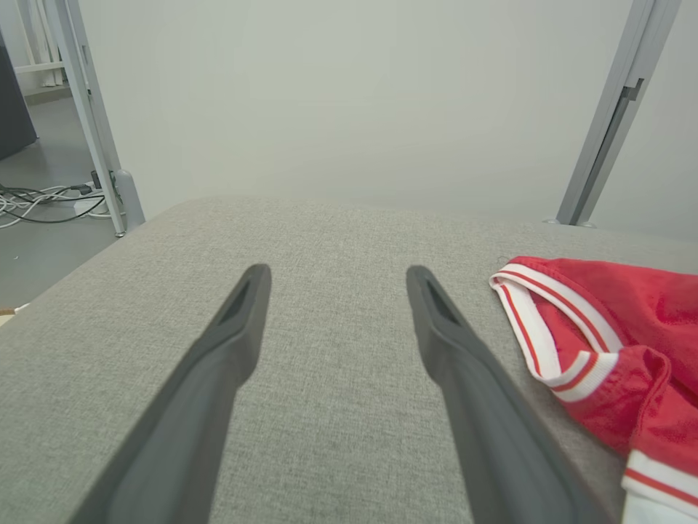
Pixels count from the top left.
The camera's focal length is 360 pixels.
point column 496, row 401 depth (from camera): 6 cm
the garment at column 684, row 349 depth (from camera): 19 cm
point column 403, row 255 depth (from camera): 33 cm
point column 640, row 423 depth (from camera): 16 cm
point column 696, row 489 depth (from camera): 15 cm
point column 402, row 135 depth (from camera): 65 cm
